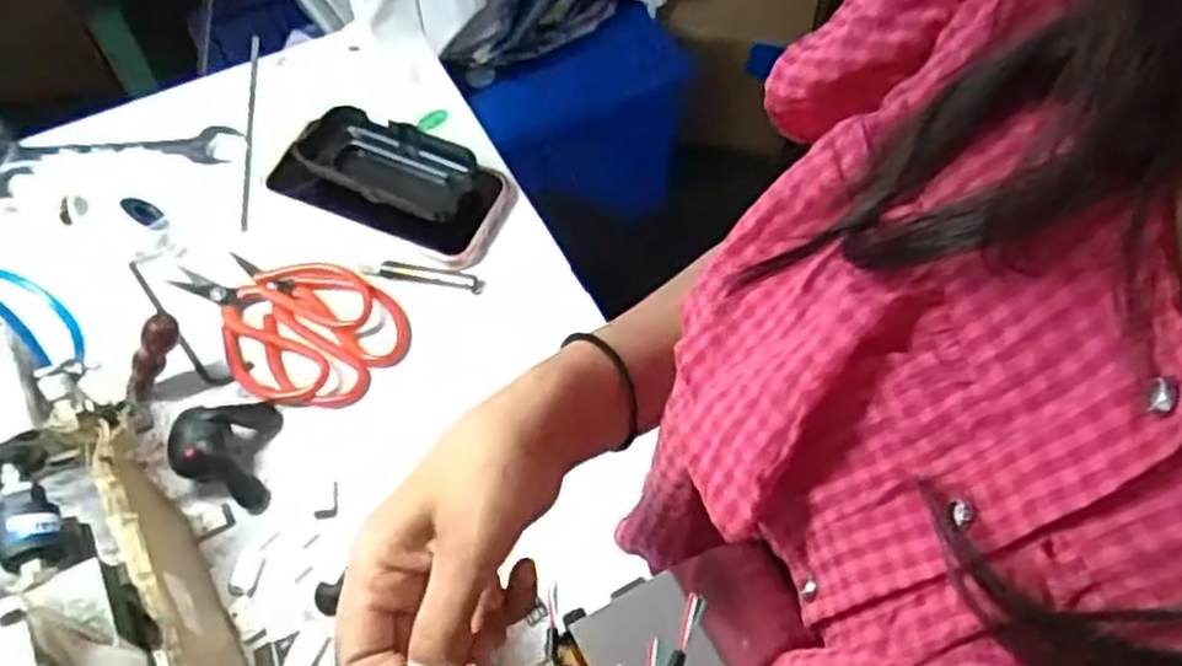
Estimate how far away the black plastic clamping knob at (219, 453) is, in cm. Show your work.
Endpoints: (169, 430), (280, 430)
Actual size ≈ 5.8 cm
Size in the image = 280 - 169 = 111 px
Focal length ≈ 880 px
Depth = focal length * actual size / size in the image = 880 * 5.8 / 111 = 46.0 cm
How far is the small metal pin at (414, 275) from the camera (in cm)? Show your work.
Endpoints: (360, 266), (484, 287)
Actual size ≈ 7.7 cm
Size in the image = sqrt((484 - 360)^2 + (287 - 266)^2) = 126 px
Depth = focal length * actual size / size in the image = 880 * 7.7 / 126 = 53.8 cm
